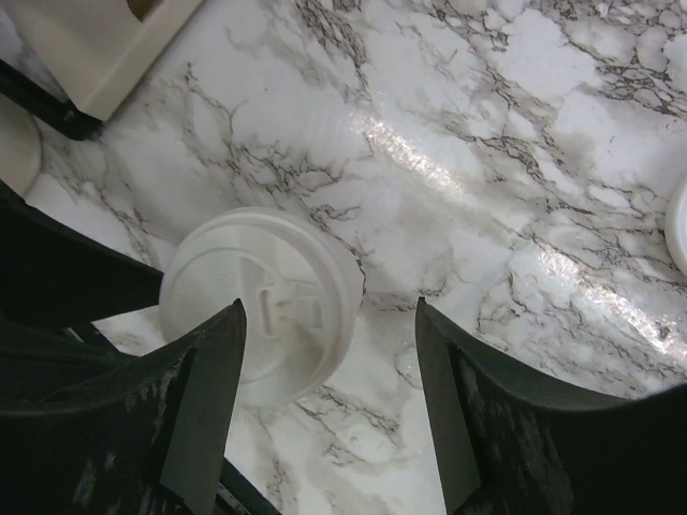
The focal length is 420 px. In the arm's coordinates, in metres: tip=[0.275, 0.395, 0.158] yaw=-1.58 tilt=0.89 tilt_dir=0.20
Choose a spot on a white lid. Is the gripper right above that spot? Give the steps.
White lid: at (263, 258)
Going straight down, the gripper lands at: (351, 304)
Gap right in the image ≈ -0.033 m
Gap up in the image ≈ 0.021 m
Image right, in the arm's axes = (cos(yaw), sin(yaw)) = (cos(-1.58), sin(-1.58)) = (-0.009, -1.000)
Image up, in the arm's axes = (-sin(yaw), cos(yaw)) = (1.000, -0.009)
Move = gap right × image right + gap up × image up = -0.033 × (-0.009, -1.000) + 0.021 × (1.000, -0.009) = (0.021, 0.033) m
Goal = tip + move = (0.275, 0.395) + (0.021, 0.033) = (0.296, 0.428) m
Distance to move = √(0.021² + 0.033²) = 0.039 m
Lined up (within 0.02 m)? 0.039 ≥ 0.02, so no
